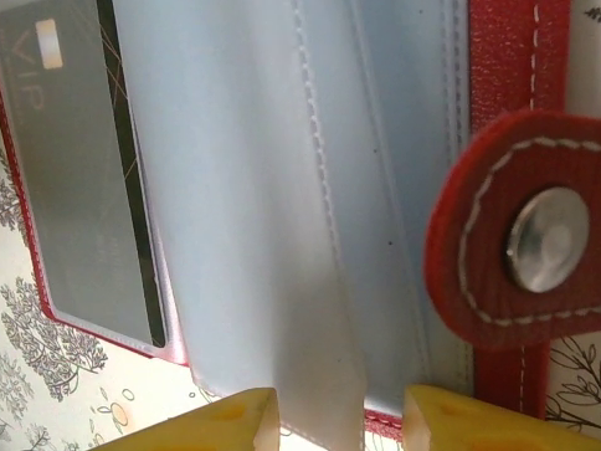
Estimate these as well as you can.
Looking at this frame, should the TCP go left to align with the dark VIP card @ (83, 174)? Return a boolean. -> True
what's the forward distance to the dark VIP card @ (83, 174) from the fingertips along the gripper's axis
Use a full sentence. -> Moving straight along its axis, the tool tip reaches the level of the dark VIP card @ (83, 174) after 4.8 cm.
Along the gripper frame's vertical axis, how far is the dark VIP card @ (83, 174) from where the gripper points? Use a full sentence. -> The up/down move of the end effector in its own frame that lines it up with the dark VIP card @ (83, 174) is 3.1 cm up.
